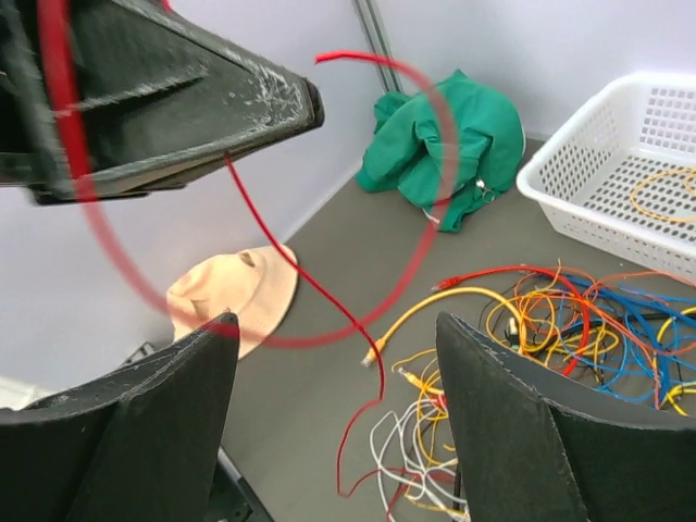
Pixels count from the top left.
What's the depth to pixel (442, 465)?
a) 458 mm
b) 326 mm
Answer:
a) 458 mm
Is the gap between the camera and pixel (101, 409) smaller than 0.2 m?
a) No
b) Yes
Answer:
b) Yes
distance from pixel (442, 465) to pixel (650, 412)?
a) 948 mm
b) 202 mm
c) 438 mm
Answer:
c) 438 mm
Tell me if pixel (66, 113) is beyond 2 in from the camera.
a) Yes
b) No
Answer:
a) Yes
